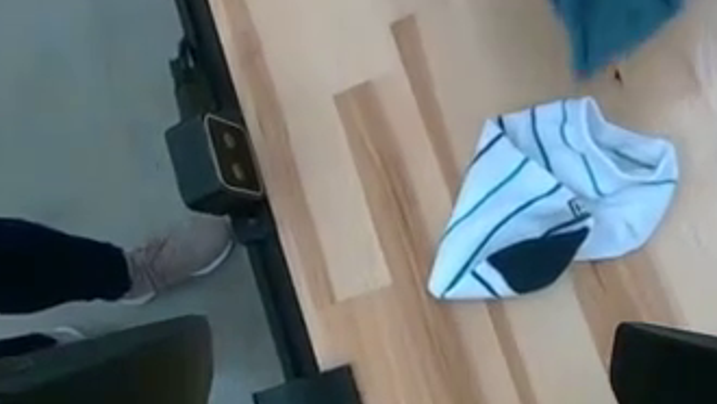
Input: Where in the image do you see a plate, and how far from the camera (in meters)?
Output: I can't see the plate here.
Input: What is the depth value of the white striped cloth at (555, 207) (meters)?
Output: Looks like 0.344 meters.
